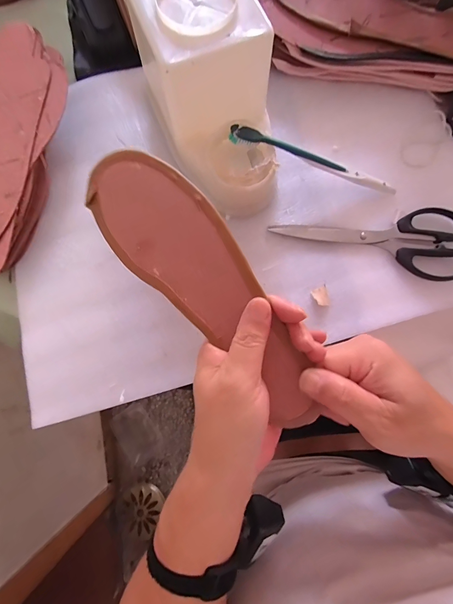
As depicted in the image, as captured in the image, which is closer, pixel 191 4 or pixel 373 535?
pixel 191 4

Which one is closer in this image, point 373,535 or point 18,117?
point 373,535

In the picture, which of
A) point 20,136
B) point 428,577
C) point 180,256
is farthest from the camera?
point 20,136

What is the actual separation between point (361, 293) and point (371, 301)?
1.2cm

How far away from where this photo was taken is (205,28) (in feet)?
0.823

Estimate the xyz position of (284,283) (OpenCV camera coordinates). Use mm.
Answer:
(60, -19, 324)

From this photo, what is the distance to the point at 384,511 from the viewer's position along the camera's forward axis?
312 millimetres

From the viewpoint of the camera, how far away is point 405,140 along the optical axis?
0.354 metres

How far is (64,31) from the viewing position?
0.402m

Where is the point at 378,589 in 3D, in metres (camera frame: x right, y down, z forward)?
(0.123, 0.233, 0.255)

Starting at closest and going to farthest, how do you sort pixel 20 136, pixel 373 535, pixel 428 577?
pixel 428 577, pixel 373 535, pixel 20 136

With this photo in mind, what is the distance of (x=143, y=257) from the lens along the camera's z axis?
0.777ft

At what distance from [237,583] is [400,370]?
0.256m

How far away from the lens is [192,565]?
0.245 metres

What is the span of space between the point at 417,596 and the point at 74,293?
39.8 cm

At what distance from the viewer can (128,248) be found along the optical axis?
238 millimetres

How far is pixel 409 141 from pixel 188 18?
0.261 m

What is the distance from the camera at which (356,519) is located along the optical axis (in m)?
0.308

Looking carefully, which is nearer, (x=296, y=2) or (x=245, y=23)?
(x=245, y=23)

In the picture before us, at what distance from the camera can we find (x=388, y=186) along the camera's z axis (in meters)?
0.341

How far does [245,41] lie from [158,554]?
1.362 feet

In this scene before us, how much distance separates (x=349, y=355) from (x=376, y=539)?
0.197 m

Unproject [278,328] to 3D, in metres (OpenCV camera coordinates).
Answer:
(0.038, 0.019, 0.227)
